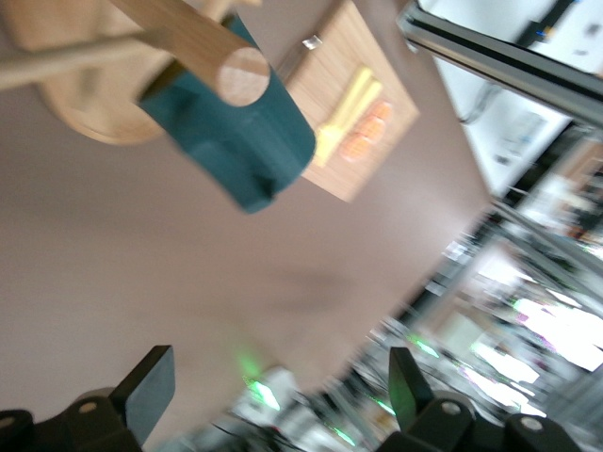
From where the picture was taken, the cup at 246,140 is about 216mm away.
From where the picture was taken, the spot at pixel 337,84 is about 569mm away.
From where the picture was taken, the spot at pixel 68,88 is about 355mm away.
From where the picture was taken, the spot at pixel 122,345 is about 655mm away.
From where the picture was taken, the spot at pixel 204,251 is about 641mm away.
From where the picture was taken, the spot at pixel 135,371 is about 126mm away.
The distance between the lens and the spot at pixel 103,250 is 508mm.
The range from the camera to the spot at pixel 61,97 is 356mm.
